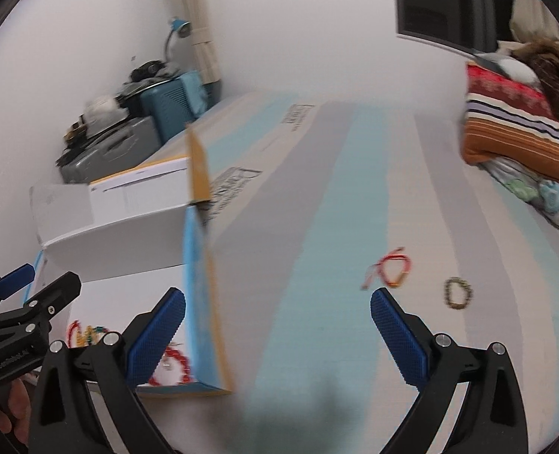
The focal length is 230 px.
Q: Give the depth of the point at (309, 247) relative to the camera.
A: 15.3in
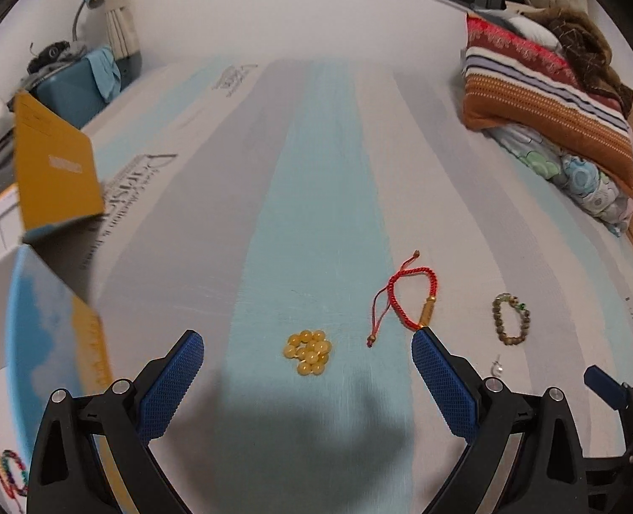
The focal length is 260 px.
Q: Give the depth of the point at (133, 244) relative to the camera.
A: 9.5in
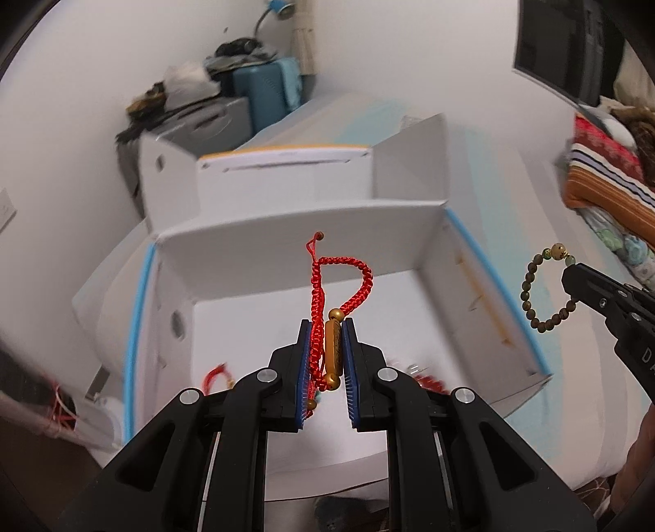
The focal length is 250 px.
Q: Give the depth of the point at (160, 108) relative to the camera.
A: 20.5in
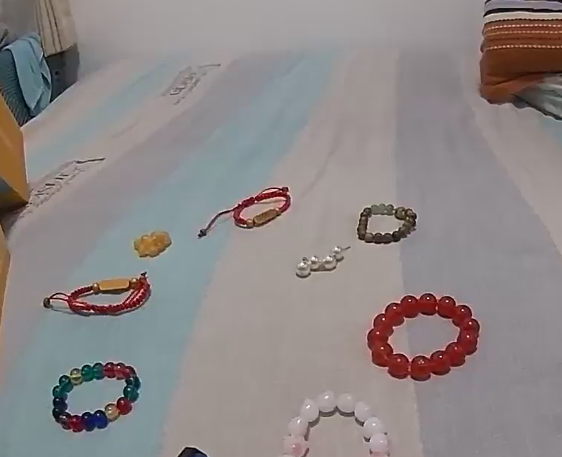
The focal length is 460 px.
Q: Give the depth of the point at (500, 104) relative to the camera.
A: 33.5in
